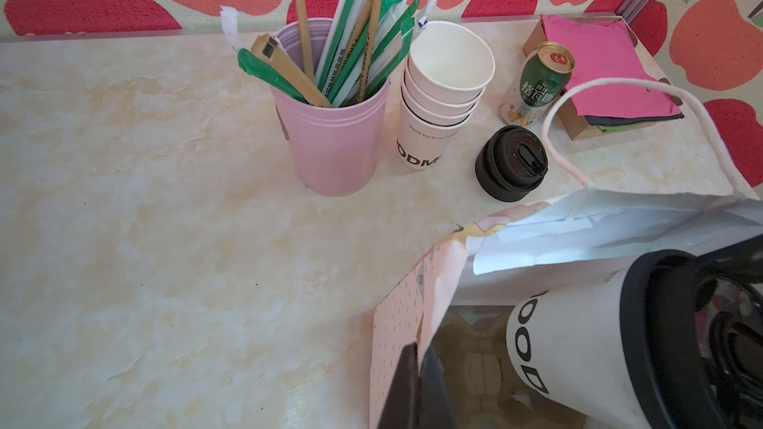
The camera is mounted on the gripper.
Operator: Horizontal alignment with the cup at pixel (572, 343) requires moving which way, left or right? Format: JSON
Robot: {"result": "right"}
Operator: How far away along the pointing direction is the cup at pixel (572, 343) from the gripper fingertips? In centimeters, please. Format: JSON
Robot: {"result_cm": 4.3}
